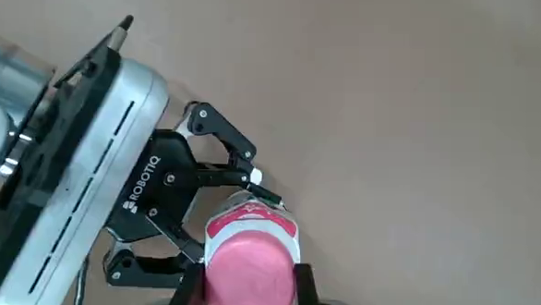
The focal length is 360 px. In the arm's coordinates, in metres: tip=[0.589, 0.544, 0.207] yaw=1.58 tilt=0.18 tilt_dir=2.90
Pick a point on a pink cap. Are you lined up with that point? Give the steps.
Pink cap: pixel (248, 280)
Spot straight below the gripper: (252, 278)
Error right in the picture ≈ -0.001 m
Error up in the picture ≈ 0.004 m
Picture right, in the arm's axes = (cos(yaw), sin(yaw)) = (cos(1.58), sin(1.58)) = (-0.009, 1.000)
Picture up, in the arm's axes = (-sin(yaw), cos(yaw)) = (-1.000, -0.009)
Move = error right · picture right + error up · picture up = -0.001 · (-0.009, 1.000) + 0.004 · (-1.000, -0.009) = (-0.004, -0.001) m
Goal = tip + move = (0.589, 0.544) + (-0.004, -0.001) = (0.585, 0.543) m
Length of the move = √((-0.004)² + (-0.001)²) = 0.004 m
Lined up (within 0.02 m)? 0.004 < 0.02, so yes
